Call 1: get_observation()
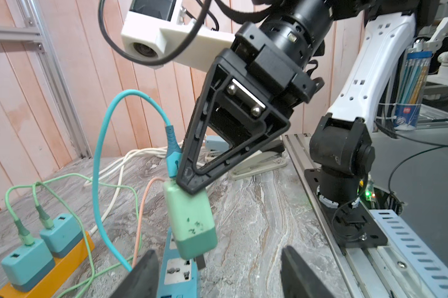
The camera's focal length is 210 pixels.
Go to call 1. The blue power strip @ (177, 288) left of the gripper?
yes
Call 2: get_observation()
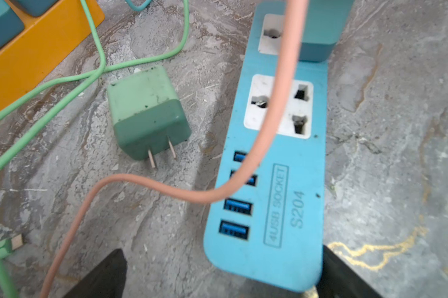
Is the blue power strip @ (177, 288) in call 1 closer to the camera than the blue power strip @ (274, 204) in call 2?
no
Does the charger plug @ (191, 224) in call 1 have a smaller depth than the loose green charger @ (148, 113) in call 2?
no
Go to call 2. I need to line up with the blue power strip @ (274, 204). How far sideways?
right by 2.3 cm
